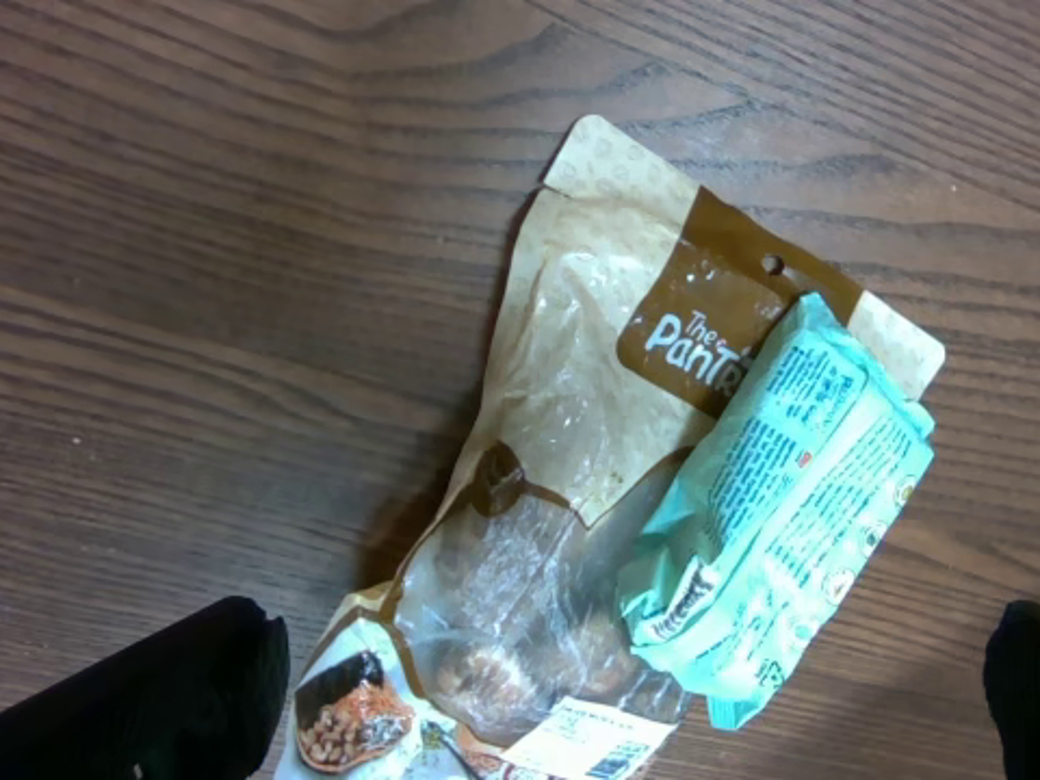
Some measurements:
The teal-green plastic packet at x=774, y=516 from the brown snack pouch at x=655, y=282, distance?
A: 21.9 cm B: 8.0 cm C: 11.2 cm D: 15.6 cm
B
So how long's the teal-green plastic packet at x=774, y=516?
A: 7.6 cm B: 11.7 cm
B
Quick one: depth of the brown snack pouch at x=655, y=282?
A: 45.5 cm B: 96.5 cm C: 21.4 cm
C
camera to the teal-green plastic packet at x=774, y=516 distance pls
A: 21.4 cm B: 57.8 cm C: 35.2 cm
A
